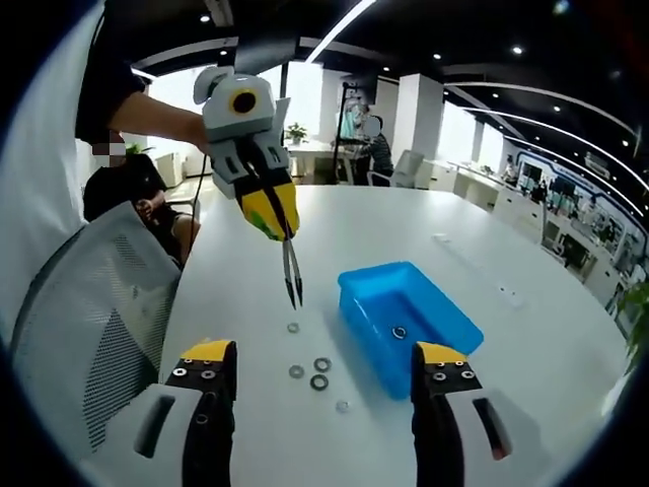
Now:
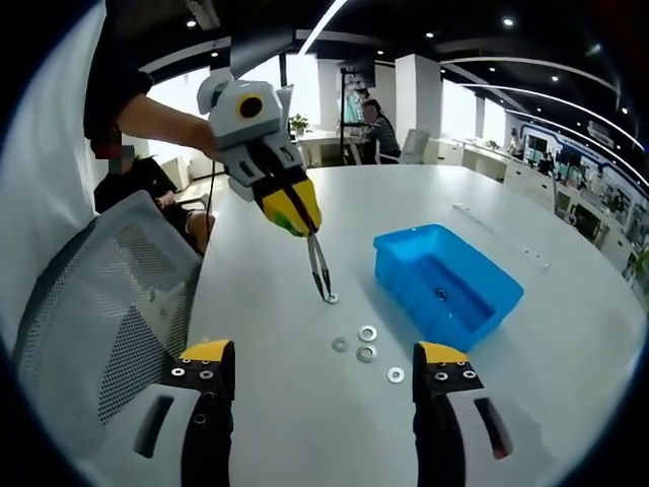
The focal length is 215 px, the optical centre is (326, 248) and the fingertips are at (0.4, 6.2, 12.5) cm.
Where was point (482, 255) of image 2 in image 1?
[446, 297]
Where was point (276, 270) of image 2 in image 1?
[248, 288]
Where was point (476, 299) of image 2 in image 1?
[436, 338]
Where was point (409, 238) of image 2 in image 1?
[375, 276]
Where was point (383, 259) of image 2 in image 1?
[347, 294]
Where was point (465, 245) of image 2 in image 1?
[432, 285]
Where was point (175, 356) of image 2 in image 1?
[153, 362]
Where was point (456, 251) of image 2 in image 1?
[423, 289]
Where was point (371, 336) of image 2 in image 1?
[325, 366]
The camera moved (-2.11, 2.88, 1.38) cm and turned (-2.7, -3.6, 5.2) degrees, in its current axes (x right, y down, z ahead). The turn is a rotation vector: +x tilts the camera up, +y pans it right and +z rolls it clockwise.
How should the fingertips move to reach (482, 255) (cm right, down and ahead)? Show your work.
Same point in image 1: (446, 297)
Lens distortion: too large to triangulate
Estimated depth ≈ 21.7 cm
Right of the camera ≈ 19.5 cm
Down from the camera ≈ 0.8 cm
Offset = (right, down, depth) - fingertips = (19.5, 0.8, 21.7) - (0.4, 6.2, 12.5) = (19.1, -5.4, 9.2) cm
Would closing now pinch that exact spot? no
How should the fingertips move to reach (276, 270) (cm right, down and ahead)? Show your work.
Same point in image 1: (248, 288)
Lens distortion: too large to triangulate
Estimated depth ≈ 29.1 cm
Right of the camera ≈ -6.9 cm
Down from the camera ≈ 3.1 cm
Offset = (right, down, depth) - fingertips = (-6.9, 3.1, 29.1) - (0.4, 6.2, 12.5) = (-7.3, -3.1, 16.6) cm
Would closing now pinch that exact spot? no
